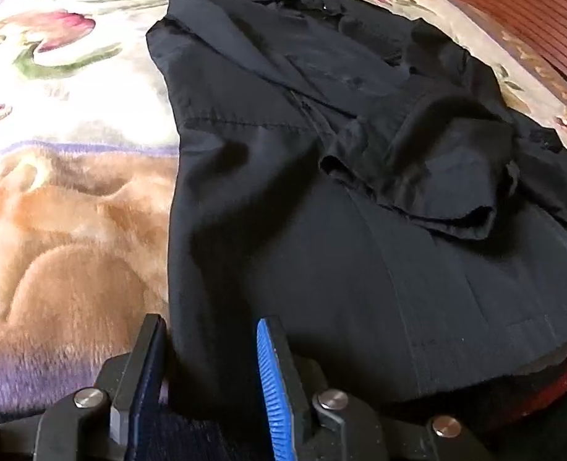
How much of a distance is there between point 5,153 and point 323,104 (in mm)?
213

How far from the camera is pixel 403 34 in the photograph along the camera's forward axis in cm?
49.4

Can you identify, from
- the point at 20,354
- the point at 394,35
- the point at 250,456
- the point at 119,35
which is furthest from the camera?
the point at 394,35

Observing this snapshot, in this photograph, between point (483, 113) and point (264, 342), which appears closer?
point (264, 342)

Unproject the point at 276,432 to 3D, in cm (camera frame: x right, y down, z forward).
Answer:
(0.0, 4.5, 7.7)

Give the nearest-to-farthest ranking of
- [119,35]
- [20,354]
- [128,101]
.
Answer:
[20,354]
[128,101]
[119,35]

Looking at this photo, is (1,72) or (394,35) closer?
(1,72)

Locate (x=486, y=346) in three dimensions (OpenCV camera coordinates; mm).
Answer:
(94, 50, 150)

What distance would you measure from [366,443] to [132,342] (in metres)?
0.078

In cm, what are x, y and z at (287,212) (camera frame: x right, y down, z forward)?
(0.2, -0.8, 17.5)

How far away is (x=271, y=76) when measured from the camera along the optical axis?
277mm

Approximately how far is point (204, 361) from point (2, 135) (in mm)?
195

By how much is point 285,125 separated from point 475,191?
121 millimetres

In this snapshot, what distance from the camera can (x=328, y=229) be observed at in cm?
17.6

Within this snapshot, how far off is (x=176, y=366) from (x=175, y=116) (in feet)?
0.529

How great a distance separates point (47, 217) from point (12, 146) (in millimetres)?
90

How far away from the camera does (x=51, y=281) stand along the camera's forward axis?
10.9 cm

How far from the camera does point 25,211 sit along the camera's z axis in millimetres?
125

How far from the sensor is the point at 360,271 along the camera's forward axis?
0.536ft

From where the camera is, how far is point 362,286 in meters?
0.157

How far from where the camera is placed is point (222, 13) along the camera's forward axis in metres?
0.309

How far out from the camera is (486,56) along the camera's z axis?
2.060 feet

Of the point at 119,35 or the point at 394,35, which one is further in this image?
the point at 394,35
